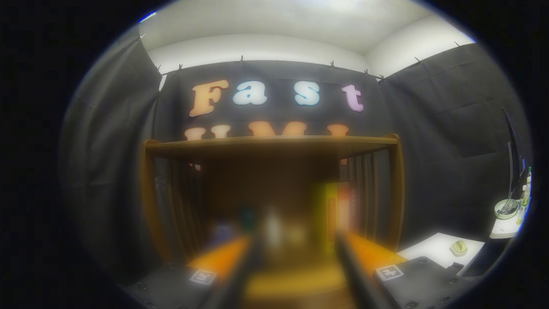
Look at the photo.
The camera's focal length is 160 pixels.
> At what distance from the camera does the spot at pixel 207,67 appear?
1.29 metres
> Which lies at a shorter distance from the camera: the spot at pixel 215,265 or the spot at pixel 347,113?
the spot at pixel 215,265
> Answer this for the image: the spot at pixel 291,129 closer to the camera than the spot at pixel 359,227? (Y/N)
N
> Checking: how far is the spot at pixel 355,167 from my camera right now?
0.56 metres
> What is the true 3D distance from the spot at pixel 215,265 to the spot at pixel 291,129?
1.19 metres
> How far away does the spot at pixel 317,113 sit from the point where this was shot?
1.31 metres
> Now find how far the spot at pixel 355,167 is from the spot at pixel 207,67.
1.60 metres
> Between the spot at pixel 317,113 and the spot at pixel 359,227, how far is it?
1.09 metres
